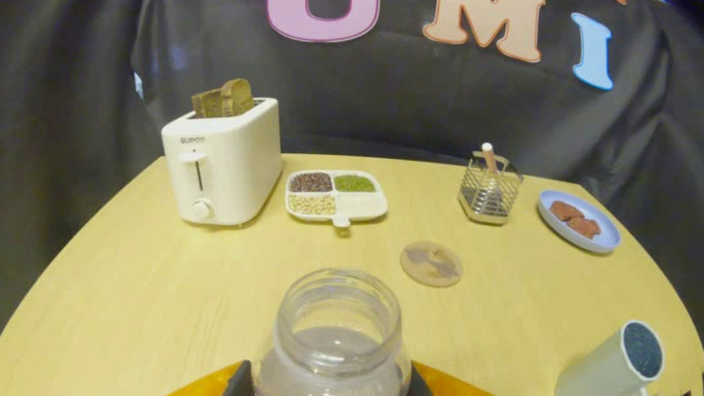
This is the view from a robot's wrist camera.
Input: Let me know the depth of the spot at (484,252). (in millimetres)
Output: I'd say 404 mm.
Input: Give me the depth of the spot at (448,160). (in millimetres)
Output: It's roughly 786 mm from the lens.
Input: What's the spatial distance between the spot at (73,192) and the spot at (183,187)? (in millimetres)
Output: My estimate is 392 mm.
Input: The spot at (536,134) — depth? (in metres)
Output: I'd estimate 0.756 m.
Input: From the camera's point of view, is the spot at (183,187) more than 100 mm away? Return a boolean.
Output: true
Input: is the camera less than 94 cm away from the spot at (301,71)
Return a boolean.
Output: true
